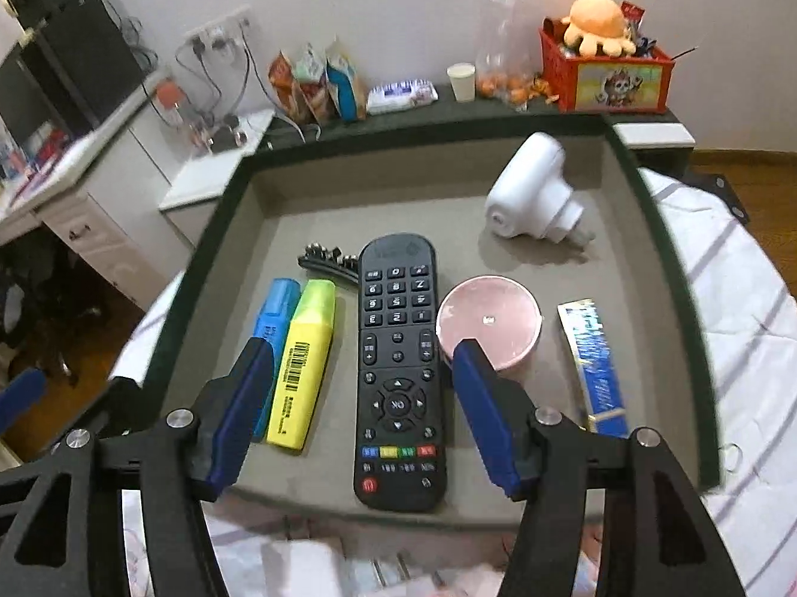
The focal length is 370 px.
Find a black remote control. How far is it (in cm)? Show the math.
Pixel: (398, 371)
Endpoints: (358, 373), (442, 373)
Size in the image = 442 - 358 = 84 px
Actual size ~ 4.3 cm
Distance = focal length * actual size / size in the image = 370 * 4.3 / 84 = 18.9 cm
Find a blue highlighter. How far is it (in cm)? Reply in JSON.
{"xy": [272, 323], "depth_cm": 22.3}
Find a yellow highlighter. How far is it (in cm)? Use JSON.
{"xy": [305, 365], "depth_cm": 20.0}
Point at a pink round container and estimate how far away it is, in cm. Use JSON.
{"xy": [491, 323], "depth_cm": 14.4}
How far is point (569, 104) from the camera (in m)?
0.754
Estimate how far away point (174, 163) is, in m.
1.054
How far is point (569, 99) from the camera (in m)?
0.740
